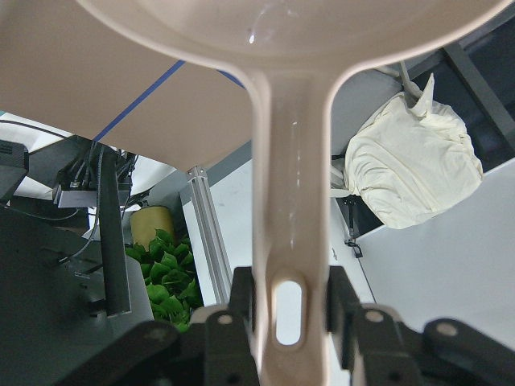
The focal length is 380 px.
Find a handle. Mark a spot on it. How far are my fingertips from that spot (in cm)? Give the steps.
Where the fingertips would meet: pixel (290, 283), depth ≈ 15.9 cm
Handle: pixel (292, 133), depth ≈ 14.9 cm
Ahead = object depth − fingertip depth = 14.9 − 15.9 = -1.0 cm
Right of the fingertips ≈ 0.0 cm
Down from the fingertips ≈ -6.2 cm
Total distance = √(ahead² + right² + down²) = √((-1.0)² + 0.0² + (-6.2)²) = 6.3 cm
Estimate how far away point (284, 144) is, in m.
0.149
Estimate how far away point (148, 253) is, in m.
2.019
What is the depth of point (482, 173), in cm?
146.9
